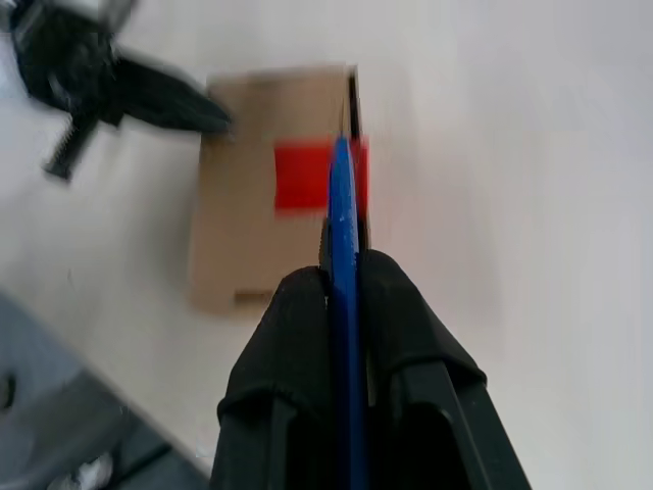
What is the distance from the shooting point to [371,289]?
74mm

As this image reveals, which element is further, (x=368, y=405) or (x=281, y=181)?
(x=281, y=181)

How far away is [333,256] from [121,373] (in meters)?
0.231

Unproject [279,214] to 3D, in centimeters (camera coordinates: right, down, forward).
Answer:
(-2.2, -1.4, 21.1)

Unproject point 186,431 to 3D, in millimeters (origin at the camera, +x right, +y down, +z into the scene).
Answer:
(-80, 112, 239)

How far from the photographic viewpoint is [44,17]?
173 millimetres

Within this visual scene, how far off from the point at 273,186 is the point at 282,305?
152 millimetres

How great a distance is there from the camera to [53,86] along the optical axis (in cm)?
18.9

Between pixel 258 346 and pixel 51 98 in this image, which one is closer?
pixel 258 346

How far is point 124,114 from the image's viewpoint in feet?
0.706

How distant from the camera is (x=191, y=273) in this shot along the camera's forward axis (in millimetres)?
210

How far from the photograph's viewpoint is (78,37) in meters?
0.183

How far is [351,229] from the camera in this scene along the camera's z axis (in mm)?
89

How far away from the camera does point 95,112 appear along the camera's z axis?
210mm

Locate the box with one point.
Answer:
(240, 230)

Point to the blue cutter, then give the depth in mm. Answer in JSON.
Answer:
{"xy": [343, 219], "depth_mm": 90}

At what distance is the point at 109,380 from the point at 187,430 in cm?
6.4

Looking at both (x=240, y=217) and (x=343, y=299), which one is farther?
(x=240, y=217)
